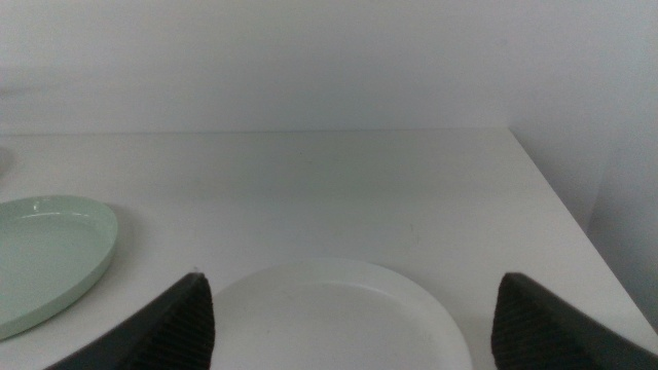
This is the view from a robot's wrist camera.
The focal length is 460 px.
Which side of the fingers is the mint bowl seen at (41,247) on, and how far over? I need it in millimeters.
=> 263 mm left, more or less.
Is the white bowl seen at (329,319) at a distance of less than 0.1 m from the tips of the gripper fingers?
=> No
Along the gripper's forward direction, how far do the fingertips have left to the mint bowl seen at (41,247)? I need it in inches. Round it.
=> Around 11 in forward.
